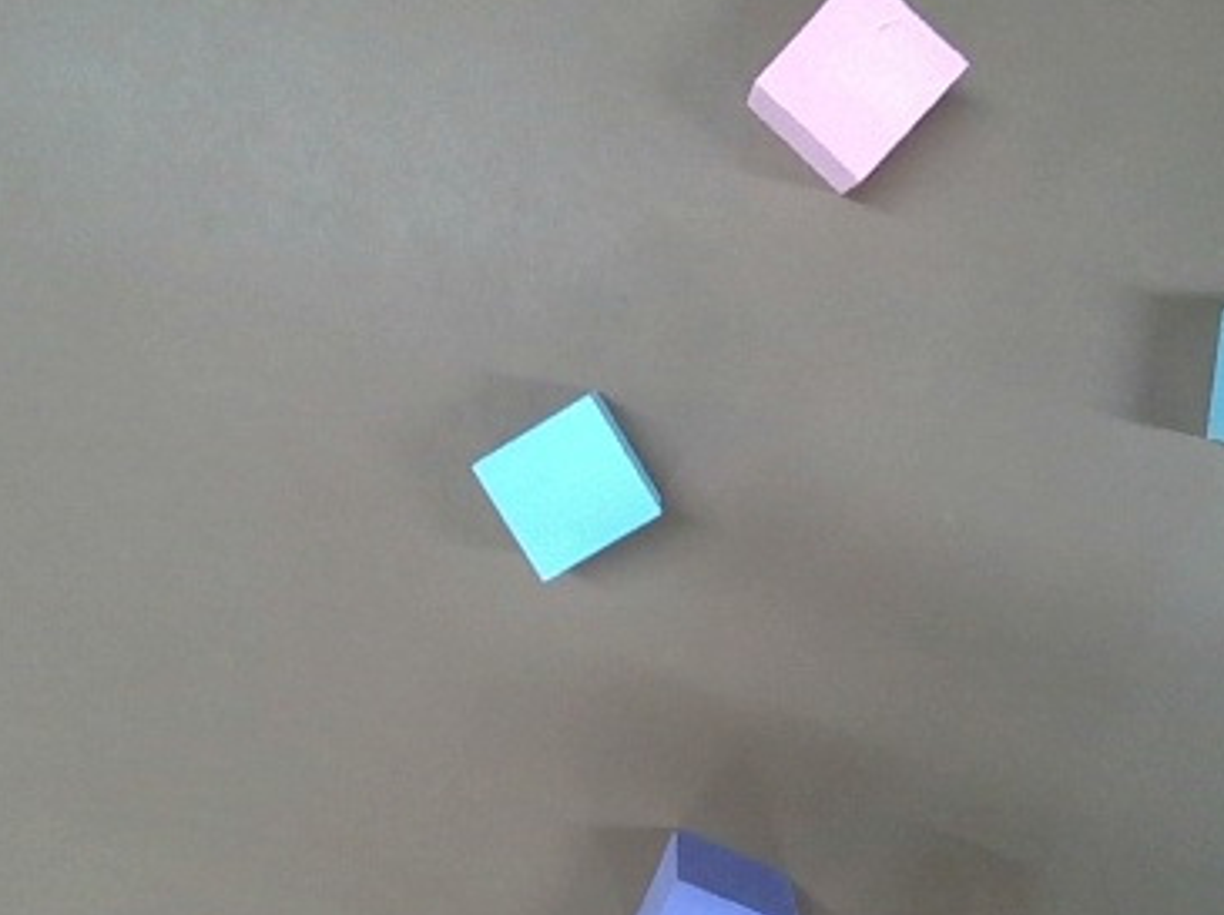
**Question:** Tell me the width of the light blue block located at <571, 491> in the real world.
**Answer:** 0.064 m

